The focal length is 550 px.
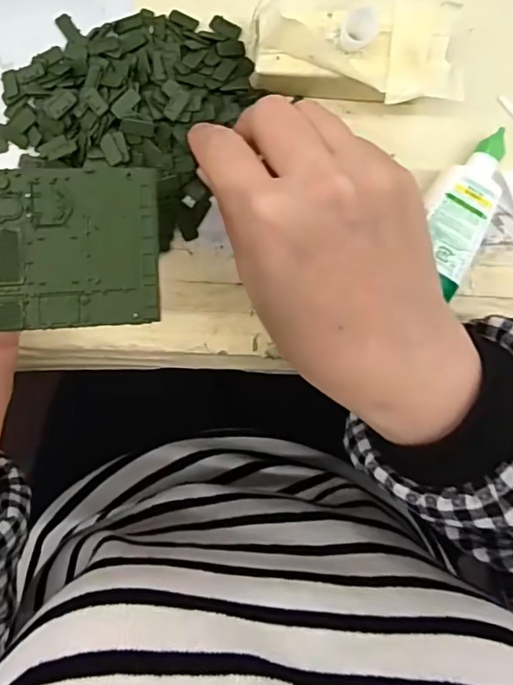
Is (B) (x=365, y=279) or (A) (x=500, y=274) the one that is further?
(A) (x=500, y=274)

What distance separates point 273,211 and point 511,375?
4.57 inches

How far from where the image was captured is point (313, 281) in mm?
184

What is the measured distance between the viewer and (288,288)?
0.614ft

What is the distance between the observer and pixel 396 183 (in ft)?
0.624

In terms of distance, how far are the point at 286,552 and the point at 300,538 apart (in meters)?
0.016

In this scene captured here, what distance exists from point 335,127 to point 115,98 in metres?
0.099

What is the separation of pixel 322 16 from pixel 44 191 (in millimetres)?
145

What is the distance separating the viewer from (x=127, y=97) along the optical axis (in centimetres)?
22.3

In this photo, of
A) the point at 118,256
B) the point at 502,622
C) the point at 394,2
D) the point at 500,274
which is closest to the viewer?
the point at 118,256

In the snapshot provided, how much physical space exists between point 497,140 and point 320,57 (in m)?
0.091

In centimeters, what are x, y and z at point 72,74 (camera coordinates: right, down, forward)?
(-8.5, -12.5, 22.9)

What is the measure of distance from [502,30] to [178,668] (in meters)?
0.297

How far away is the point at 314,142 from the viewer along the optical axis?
0.610 ft

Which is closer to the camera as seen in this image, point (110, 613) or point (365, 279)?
point (365, 279)

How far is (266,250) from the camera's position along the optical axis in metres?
0.182

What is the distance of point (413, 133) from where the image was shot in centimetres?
25.5

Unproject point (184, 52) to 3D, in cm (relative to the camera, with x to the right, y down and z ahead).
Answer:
(-3.3, -13.3, 22.9)

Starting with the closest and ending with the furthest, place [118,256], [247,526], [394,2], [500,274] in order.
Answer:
[118,256] < [394,2] < [500,274] < [247,526]

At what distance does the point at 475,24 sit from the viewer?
249 millimetres

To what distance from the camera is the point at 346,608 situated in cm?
23.9

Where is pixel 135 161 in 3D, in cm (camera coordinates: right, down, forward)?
(-5.5, -8.2, 23.2)

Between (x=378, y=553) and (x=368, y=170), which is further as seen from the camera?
(x=378, y=553)
